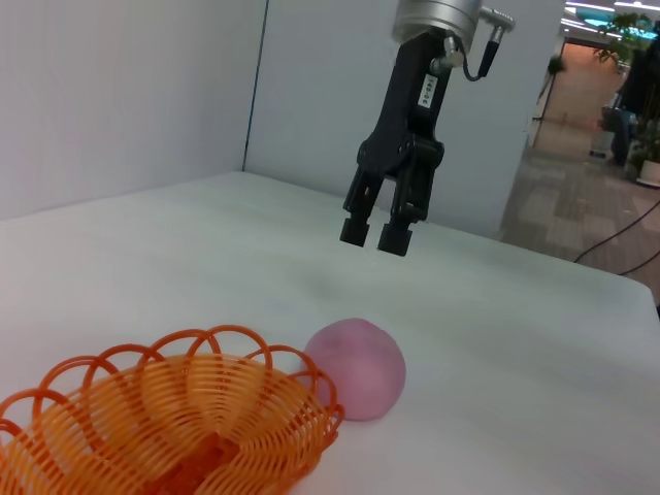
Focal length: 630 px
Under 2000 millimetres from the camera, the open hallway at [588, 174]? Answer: Nope
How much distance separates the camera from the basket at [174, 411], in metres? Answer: 0.306 metres
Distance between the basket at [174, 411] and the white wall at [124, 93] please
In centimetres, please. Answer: 43.0 centimetres
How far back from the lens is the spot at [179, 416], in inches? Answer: 12.1 inches
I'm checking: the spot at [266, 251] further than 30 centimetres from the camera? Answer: Yep
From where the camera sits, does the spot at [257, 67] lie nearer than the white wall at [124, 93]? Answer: Nope
